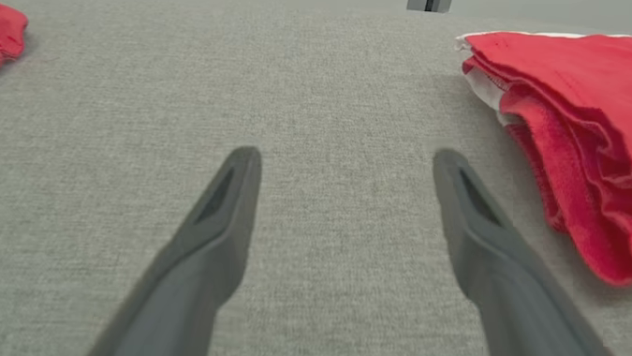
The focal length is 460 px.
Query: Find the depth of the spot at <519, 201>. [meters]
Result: About 0.202 m
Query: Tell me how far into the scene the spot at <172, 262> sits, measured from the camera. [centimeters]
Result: About 7.9 cm
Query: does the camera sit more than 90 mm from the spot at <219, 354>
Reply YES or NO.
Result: YES
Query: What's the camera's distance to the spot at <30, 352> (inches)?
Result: About 6.0 in
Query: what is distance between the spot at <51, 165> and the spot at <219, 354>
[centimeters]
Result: About 11.5 cm
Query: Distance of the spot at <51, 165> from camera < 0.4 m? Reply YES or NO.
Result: YES
